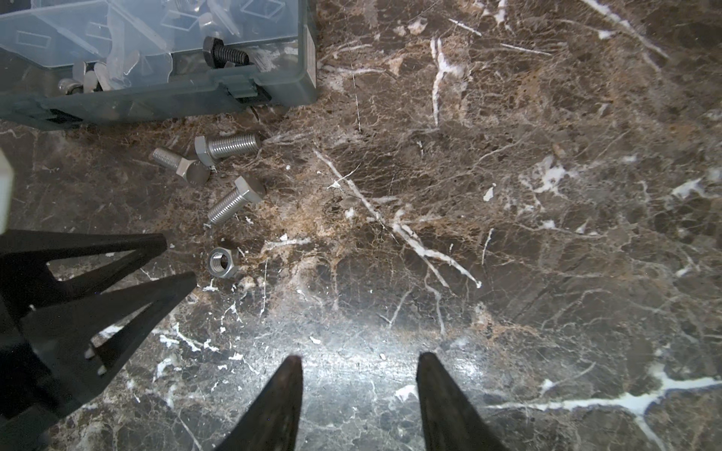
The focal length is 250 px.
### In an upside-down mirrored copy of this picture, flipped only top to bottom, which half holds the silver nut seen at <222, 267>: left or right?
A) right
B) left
B)

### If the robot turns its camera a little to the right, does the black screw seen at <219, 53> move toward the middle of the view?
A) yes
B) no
B)

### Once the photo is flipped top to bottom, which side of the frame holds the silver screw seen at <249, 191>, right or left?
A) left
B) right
A)

